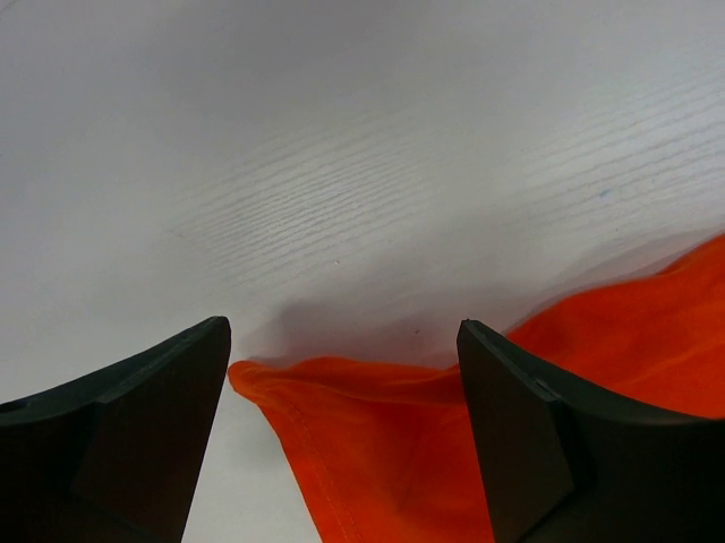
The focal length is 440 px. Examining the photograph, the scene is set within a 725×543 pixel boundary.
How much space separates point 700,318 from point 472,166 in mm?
94

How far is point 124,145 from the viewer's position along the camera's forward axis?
0.593ft

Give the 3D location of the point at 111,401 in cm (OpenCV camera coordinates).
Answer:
(-4.5, 2.3, 8.1)

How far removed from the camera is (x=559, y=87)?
0.513ft

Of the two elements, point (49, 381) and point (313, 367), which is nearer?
point (313, 367)

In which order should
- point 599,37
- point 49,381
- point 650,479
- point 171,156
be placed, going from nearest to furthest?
1. point 650,479
2. point 599,37
3. point 171,156
4. point 49,381

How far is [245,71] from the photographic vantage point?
170mm

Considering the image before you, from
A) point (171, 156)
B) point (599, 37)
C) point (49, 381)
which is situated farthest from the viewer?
point (49, 381)

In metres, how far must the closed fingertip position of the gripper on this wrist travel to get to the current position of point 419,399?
0.040

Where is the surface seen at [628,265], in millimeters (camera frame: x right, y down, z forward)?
(99, -5, 160)

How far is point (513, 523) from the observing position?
0.097 metres

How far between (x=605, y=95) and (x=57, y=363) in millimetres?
250

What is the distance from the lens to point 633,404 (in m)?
0.078

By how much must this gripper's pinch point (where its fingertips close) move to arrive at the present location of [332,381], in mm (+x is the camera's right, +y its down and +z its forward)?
(-4, 21, 13)

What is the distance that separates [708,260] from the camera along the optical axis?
0.150 metres

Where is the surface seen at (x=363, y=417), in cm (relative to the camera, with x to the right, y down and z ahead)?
(0.2, 5.6, 17.7)

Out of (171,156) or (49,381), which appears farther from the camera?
(49,381)

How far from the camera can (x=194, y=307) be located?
0.607 feet

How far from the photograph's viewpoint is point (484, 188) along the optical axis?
16.4cm

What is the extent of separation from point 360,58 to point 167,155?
0.086 meters

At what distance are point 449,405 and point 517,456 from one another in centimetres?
8.0

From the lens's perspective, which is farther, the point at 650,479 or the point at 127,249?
the point at 127,249

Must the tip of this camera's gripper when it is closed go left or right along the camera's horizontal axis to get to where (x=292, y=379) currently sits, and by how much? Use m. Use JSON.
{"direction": "left", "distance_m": 0.019}

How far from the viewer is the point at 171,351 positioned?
0.111 m

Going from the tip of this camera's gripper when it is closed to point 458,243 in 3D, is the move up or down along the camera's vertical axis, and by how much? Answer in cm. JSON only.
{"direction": "up", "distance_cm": 3.0}

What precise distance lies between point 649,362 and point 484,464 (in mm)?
76

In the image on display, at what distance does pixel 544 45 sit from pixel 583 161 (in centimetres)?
4.3
